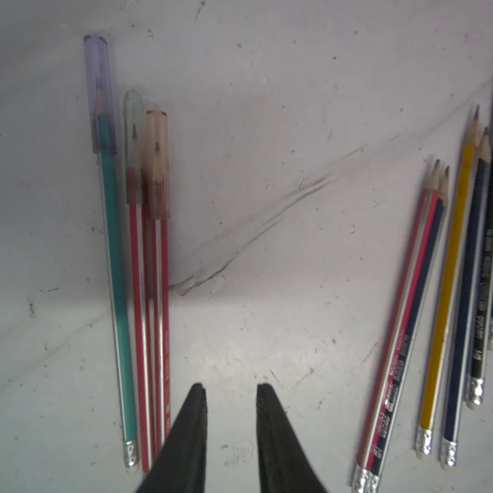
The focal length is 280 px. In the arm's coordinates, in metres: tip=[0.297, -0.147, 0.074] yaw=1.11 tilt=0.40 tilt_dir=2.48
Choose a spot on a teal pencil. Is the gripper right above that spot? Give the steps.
Teal pencil: at (95, 48)
Going straight down, the gripper lands at: (227, 333)
Gap right in the image ≈ -0.060 m
Gap up in the image ≈ 0.132 m
Image right, in the arm's axes = (cos(yaw), sin(yaw)) = (cos(1.11), sin(1.11)) = (0.445, 0.896)
Image up, in the arm's axes = (-sin(yaw), cos(yaw)) = (-0.896, 0.445)
Move = gap right × image right + gap up × image up = -0.060 × (0.445, 0.896) + 0.132 × (-0.896, 0.445) = (-0.145, 0.005) m
Goal = tip + move = (0.297, -0.147) + (-0.145, 0.005) = (0.152, -0.142) m
Length of the move = √((-0.145)² + 0.005²) = 0.145 m
Lined up (within 0.02 m)? 0.145 ≥ 0.02, so no
